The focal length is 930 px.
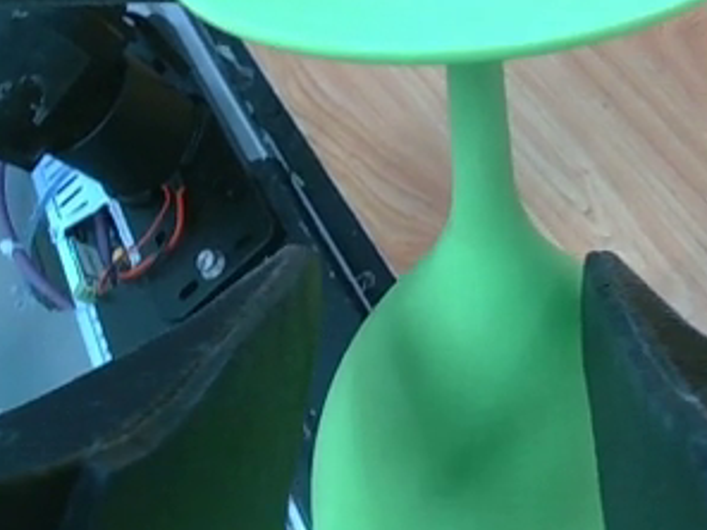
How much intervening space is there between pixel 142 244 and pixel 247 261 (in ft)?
0.232

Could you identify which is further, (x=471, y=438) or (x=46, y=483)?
(x=471, y=438)

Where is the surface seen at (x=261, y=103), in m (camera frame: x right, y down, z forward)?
(-0.048, -0.086, 0.496)

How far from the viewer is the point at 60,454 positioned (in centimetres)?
7.9

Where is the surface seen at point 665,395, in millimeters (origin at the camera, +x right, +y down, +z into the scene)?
(30, 13, 88)

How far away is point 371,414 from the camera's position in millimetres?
158

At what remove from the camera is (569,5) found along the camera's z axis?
0.296 feet

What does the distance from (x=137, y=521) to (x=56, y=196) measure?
500mm

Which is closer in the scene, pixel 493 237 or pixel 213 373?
pixel 213 373

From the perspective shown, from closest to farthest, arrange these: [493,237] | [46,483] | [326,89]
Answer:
[46,483]
[493,237]
[326,89]

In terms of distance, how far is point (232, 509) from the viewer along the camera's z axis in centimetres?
10.8

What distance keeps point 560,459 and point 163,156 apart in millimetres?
358

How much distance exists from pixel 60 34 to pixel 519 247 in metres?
0.305

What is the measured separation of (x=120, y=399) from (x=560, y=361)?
0.246 feet

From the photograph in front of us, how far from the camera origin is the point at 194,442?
9.4cm

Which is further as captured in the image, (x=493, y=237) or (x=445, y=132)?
(x=445, y=132)

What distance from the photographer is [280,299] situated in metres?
0.127

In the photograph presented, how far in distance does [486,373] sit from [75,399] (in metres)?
0.067

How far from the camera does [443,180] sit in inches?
16.11

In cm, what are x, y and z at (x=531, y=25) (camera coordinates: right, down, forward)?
(1.7, -2.4, 8.8)

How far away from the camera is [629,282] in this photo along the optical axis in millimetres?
127

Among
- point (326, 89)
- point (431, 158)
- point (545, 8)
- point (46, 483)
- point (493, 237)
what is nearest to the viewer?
point (46, 483)

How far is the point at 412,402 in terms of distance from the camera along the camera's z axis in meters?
0.151
